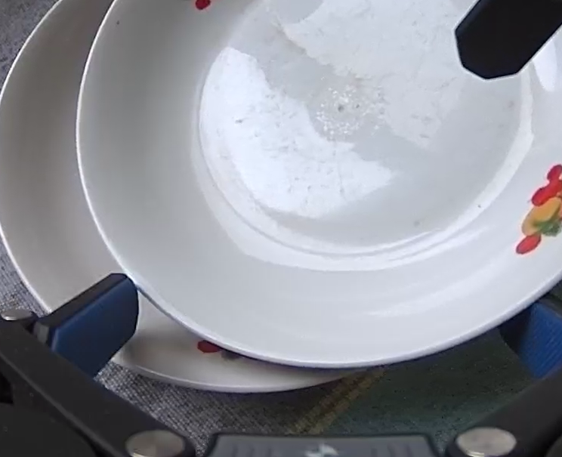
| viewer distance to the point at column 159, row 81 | 179 millimetres |
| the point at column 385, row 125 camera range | 169 millimetres |
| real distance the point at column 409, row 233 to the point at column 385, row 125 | 36 millimetres |
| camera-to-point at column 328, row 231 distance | 162 millimetres |
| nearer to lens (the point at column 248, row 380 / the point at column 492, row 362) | The point at column 248, row 380 |
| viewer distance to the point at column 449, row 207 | 156 millimetres |
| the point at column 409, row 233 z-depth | 157 millimetres |
